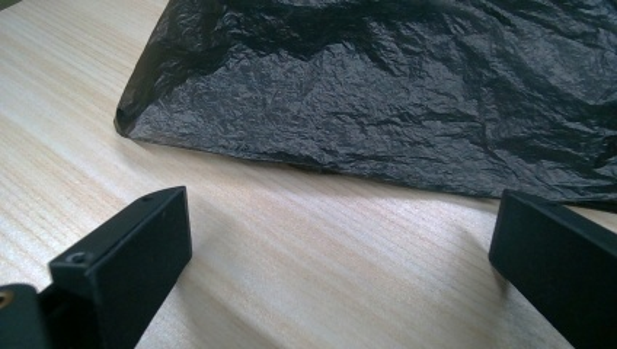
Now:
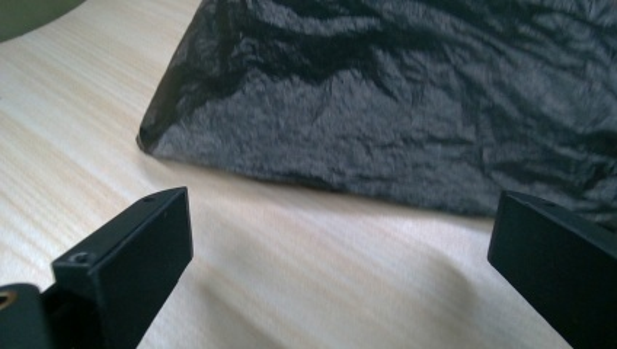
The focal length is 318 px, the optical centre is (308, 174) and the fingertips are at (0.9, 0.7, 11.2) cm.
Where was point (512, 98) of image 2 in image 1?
[518, 69]
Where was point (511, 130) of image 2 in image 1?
[516, 103]
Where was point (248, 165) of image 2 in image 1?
[232, 145]
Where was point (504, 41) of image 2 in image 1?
[508, 9]
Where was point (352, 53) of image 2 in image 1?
[344, 25]
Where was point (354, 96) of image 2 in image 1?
[346, 70]
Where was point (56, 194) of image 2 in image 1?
[27, 181]
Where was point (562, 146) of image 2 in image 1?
[571, 119]
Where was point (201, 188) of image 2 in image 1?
[183, 171]
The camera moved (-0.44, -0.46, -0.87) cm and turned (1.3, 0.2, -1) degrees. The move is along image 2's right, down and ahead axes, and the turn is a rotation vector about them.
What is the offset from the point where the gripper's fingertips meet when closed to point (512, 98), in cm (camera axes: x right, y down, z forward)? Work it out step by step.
In image 1: (518, 69)
Lens distortion: small
With the camera's turn undone = (518, 69) rotated by (-1.3, -0.2, 1) degrees = (517, 81)
Disparity in y = 81 − 98 = -17 px
Pixels from centre = 81 − 174 = -93 px
Depth = (focal length × move down − pixels from centre × move ahead) / disparity = (318 × (-0.46) − (-93) × (-0.87)) / (-17) = (-146.28 − 80.91) / (-17) = -227.19 / (-17) = 13.4 cm
Right of the camera = (x − centre x) × depth / focal length = (512 − 308) × 13.4 / 318 = 8.6 cm
Down from the camera = (y − centre y) × depth / focal length = (98 − 174) × 13.4 / 318 = -3.2 cm
From the fingertips = (right, down, depth) − fingertips = (8.6, -3.2, 13.4) − (0.9, 0.7, 11.2) = (7.7, -3.9, 2.2) cm
Between the fingers? no
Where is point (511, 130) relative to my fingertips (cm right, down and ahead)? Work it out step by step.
In image 1: (516, 103)
Lens distortion: small
With the camera's turn undone = (516, 103) rotated by (-1.3, -0.2, 1) degrees = (515, 114)
Disparity in y = 114 − 130 = -16 px
Pixels from centre = 114 − 174 = -60 px
Depth = (focal length × move down − pixels from centre × move ahead) / disparity = (318 × (-0.46) − (-60) × (-0.87)) / (-16) = (-146.28 − 52.2) / (-16) = -198.48 / (-16) = 12.4 cm
Right of the camera = (x − centre x) × depth / focal length = (511 − 308) × 12.4 / 318 = 7.9 cm
Down from the camera = (y − centre y) × depth / focal length = (130 − 174) × 12.4 / 318 = -1.7 cm
From the fingertips = (right, down, depth) − fingertips = (7.9, -1.7, 12.4) − (0.9, 0.7, 11.2) = (7.0, -2.4, 1.2) cm
Between the fingers? no
